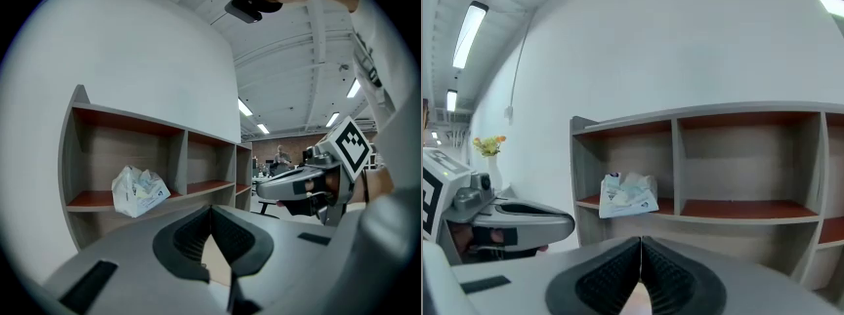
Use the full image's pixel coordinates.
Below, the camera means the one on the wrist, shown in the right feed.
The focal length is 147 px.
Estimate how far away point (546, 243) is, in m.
0.13
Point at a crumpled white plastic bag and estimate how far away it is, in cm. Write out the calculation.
Pixel: (626, 195)
Edges: (599, 196), (656, 193)
Apparent span = √((656 - 599)² + (196 - 193)²) = 57 px
Real span ≈ 13.1 cm
Distance = focal length · real span / apparent span = 147 · 13.1 / 57 = 33.8 cm
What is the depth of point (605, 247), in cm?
9.2
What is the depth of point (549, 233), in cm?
12.8
